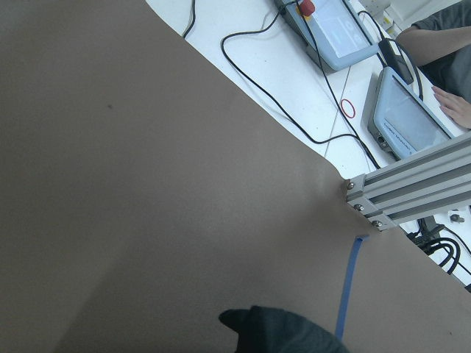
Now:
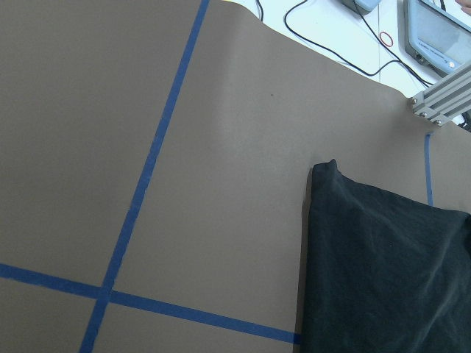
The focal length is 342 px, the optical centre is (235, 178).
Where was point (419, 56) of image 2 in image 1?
[381, 139]
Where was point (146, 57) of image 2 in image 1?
out of view
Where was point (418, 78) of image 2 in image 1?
[374, 163]
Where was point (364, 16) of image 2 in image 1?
[328, 75]
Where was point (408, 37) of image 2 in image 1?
[373, 114]
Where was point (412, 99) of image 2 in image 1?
[349, 182]
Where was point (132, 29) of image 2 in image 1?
out of view
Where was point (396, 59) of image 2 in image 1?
[353, 133]
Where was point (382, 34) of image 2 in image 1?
[344, 101]
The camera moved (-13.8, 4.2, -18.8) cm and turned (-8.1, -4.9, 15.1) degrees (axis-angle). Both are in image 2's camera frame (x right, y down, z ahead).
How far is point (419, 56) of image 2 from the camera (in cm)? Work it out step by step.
In image 1: (381, 139)
Lens distortion: small
With the camera's turn undone = (381, 139) rotated by (8.1, 4.9, -15.1) degrees = (399, 43)
Disparity in x = 399 − 419 = -20 px
Pixels from centre = 399 − 235 = 164 px
Depth = (focal length × move right − pixels from centre × move ahead) ÷ disparity = (342 × (-13.8) − 164 × (-18.8)) ÷ (-20) = (-4719.6 − (-3083.2)) ÷ (-20) = -1636.4 ÷ (-20) = 81.8 cm
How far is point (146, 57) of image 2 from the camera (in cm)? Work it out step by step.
In image 1: out of view, so can't triangulate
Depth ≈ 39.6 cm
